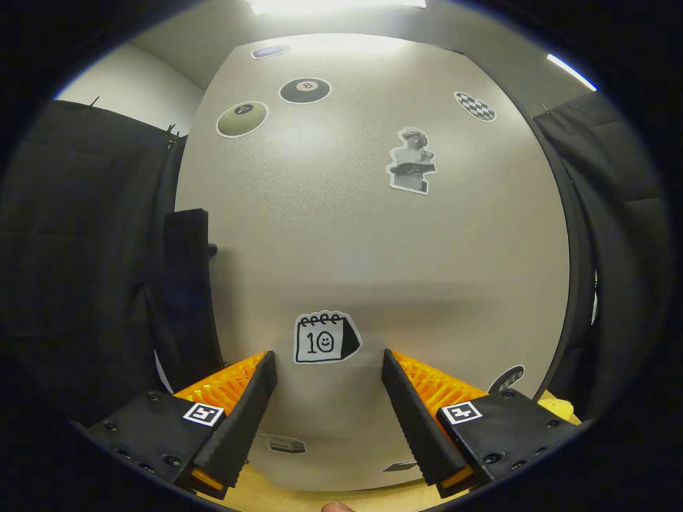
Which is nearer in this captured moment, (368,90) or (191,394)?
(191,394)

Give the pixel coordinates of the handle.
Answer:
(188, 284)

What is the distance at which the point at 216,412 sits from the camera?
0.058 m

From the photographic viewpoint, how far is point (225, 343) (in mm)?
135

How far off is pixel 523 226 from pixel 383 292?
14.3 centimetres

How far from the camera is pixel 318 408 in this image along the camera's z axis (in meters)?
0.132

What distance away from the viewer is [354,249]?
14.4 centimetres

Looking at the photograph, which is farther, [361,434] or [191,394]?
[361,434]

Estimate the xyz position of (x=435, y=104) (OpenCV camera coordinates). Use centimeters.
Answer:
(9.3, -16.6, 16.1)

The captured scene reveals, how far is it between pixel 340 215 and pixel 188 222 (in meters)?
0.095

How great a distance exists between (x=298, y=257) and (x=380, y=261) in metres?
0.052

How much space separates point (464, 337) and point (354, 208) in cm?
13.1

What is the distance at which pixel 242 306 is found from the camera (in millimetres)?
138

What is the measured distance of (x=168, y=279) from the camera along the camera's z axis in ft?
0.360

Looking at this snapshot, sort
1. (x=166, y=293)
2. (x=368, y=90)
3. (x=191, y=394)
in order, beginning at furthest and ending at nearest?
(x=368, y=90) > (x=166, y=293) > (x=191, y=394)

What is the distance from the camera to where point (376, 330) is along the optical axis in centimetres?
13.9

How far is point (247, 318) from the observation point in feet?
0.452

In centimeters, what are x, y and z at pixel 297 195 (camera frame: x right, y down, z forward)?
(-2.9, -4.6, 14.7)
